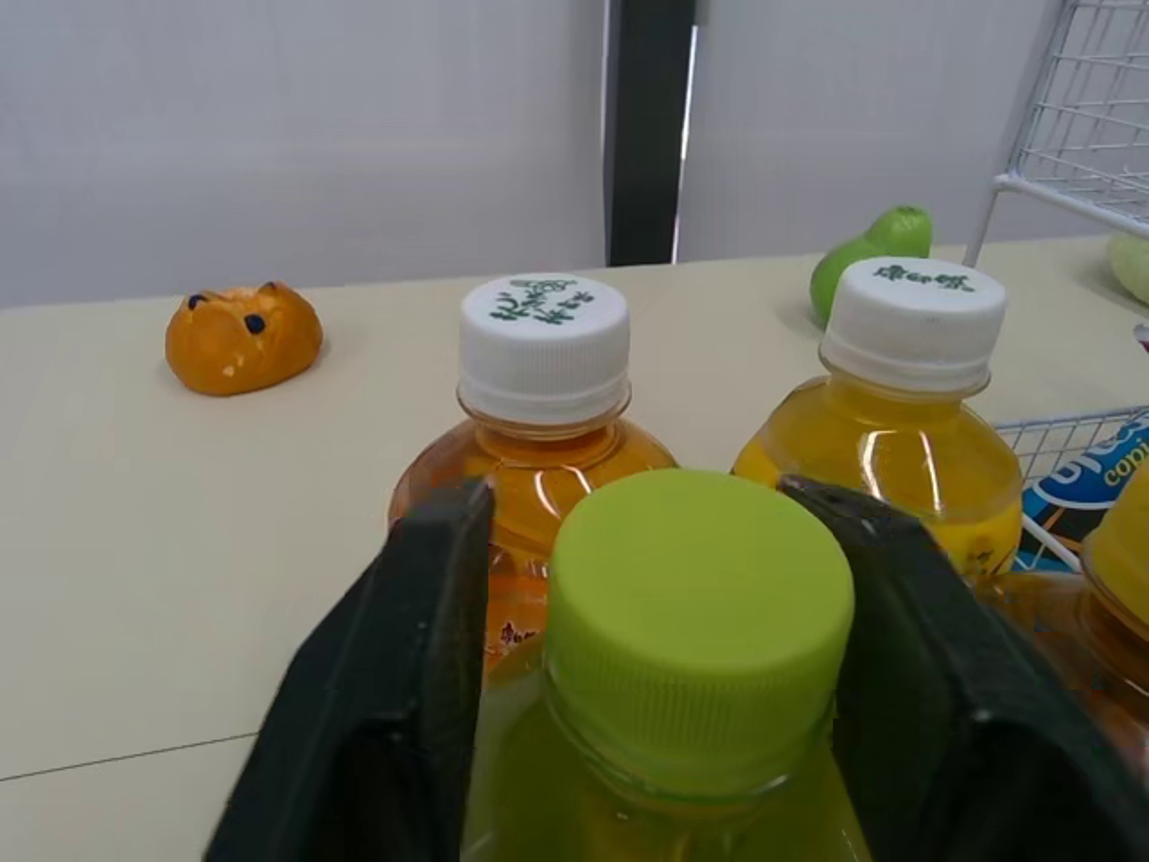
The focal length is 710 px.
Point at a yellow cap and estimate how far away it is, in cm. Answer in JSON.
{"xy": [701, 615], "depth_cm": 6.9}
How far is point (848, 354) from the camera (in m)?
0.13
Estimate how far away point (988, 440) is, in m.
0.14
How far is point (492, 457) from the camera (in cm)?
13.4
